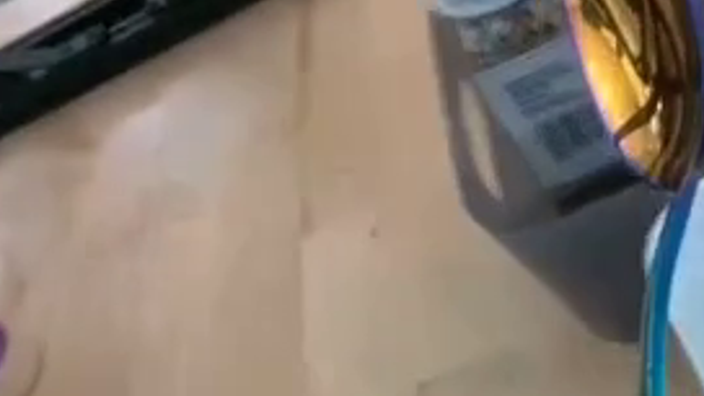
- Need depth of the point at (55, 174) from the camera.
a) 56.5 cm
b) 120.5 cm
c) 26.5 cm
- a
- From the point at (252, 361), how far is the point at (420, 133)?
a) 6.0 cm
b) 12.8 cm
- b
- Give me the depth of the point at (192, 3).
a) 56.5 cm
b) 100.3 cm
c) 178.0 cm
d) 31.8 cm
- a
